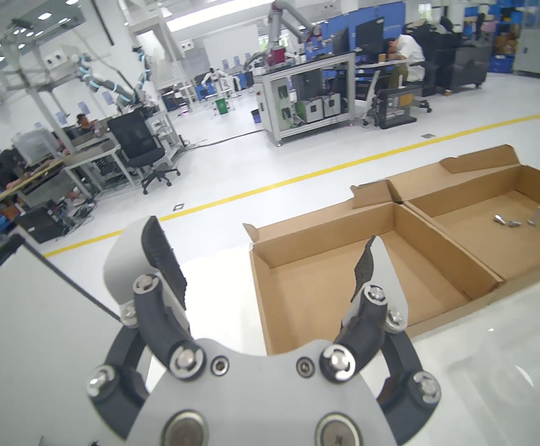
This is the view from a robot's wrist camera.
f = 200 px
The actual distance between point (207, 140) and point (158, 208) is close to 7.3 ft.
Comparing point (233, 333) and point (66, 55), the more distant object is point (66, 55).
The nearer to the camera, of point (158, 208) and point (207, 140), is point (158, 208).
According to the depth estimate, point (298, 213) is 5.6 ft from the camera.
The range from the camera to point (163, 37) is 15.2 ft.
